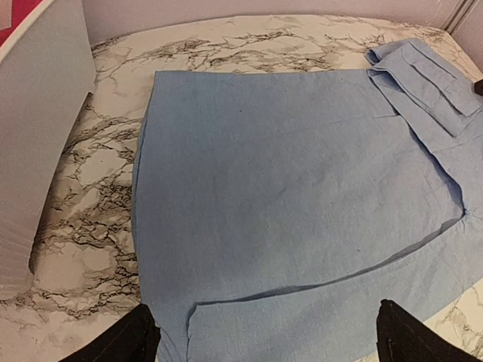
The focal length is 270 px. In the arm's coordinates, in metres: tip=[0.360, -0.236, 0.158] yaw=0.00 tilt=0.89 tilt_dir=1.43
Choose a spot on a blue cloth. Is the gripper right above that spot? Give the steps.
Blue cloth: pixel (303, 198)
Where the gripper would land: (239, 311)
Offset right in the image ~ 0.065 m
Offset up in the image ~ 0.112 m
Image right, in the arm's axes = (cos(yaw), sin(yaw)) = (cos(0.00), sin(0.00)) = (1.000, 0.000)
Image up, in the arm's axes = (-sin(yaw), cos(yaw)) = (0.000, 1.000)
Move = offset right * image right + offset up * image up = 0.065 * (1.000, 0.000) + 0.112 * (0.000, 1.000) = (0.065, 0.112) m
Target = tip + move = (0.360, -0.236) + (0.065, 0.112) = (0.425, -0.124) m
Length of the move = sqrt(0.065**2 + 0.112**2) = 0.129 m
Lined up (within 0.02 m)? 0.129 >= 0.02, so no
